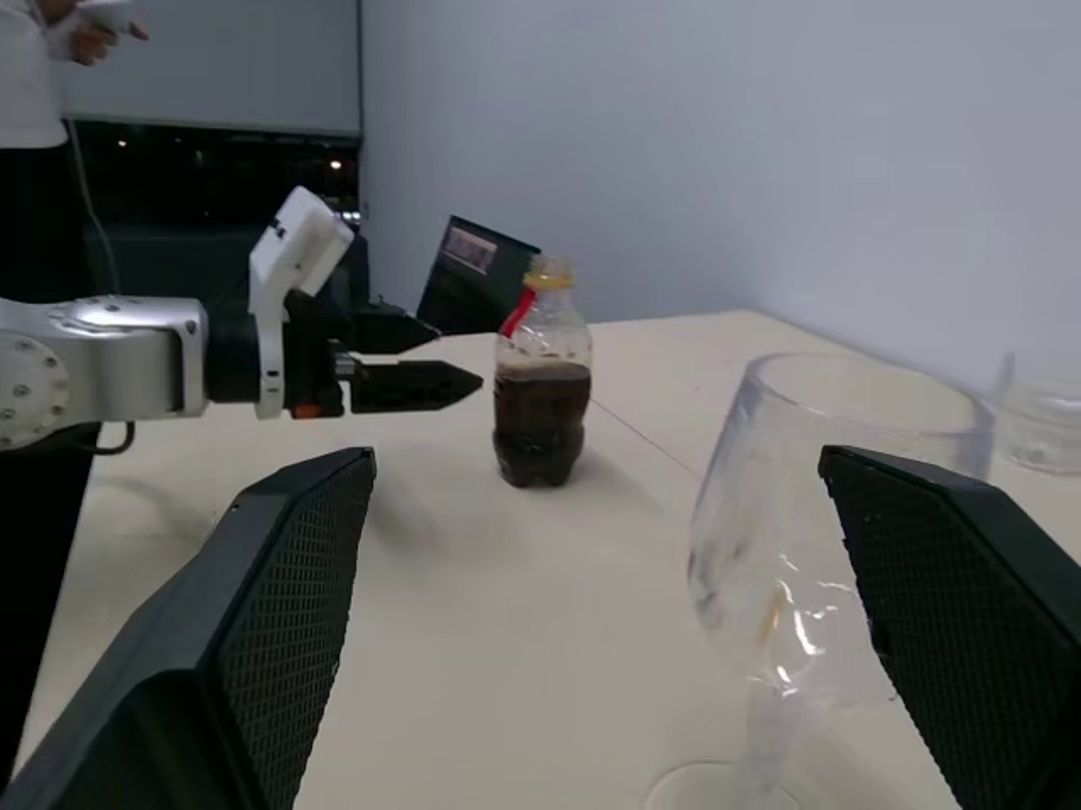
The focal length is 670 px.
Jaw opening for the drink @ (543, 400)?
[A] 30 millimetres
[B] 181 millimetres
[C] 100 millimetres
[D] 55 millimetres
D
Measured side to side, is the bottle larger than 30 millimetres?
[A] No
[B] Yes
B
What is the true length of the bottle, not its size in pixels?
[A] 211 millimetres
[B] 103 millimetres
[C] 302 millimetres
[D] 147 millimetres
D
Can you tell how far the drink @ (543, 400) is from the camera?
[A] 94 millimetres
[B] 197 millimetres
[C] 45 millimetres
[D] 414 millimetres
D
